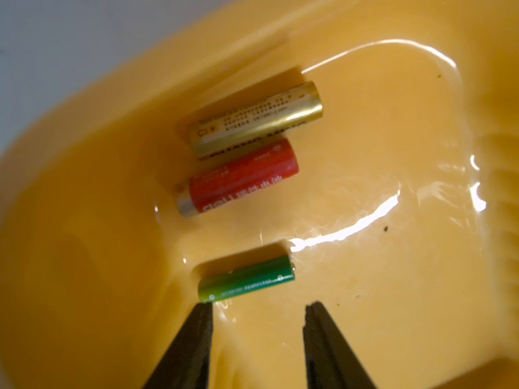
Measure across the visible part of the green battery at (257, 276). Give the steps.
Physical span: about 4.5 cm
Opposite edges: (198, 294), (292, 267)
Span in pixels = sqrt((292 - 198)^2 + (294 - 267)^2) = 98 px
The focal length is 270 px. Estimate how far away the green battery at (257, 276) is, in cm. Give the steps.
Depth = focal length * physical span / span in pixels = 270 * 4.5 / 98 = 12.4 cm
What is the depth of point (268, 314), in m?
0.136
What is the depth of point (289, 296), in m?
0.133
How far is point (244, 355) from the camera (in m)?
0.142
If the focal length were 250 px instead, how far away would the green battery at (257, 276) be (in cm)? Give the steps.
Depth = focal length * physical span / span in pixels = 250 * 4.5 / 98 = 11.5 cm
